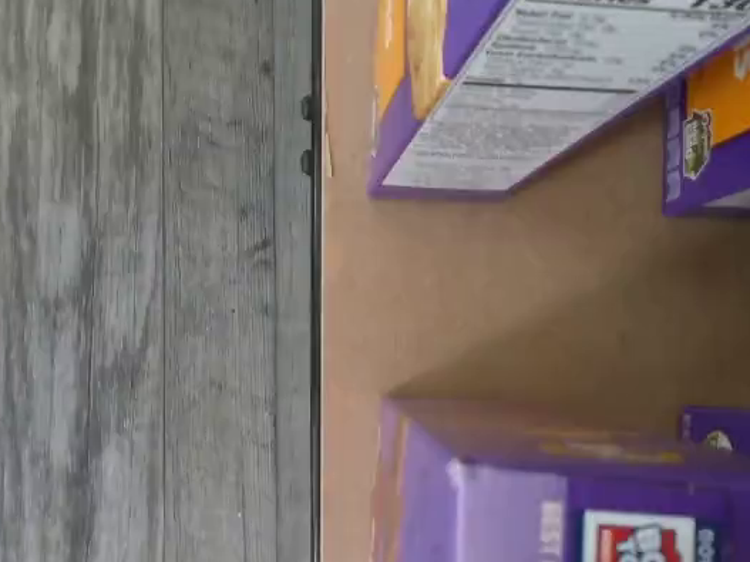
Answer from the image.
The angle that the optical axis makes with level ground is 83 deg.
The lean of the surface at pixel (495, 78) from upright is 0 deg.
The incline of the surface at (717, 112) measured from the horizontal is 87 deg.
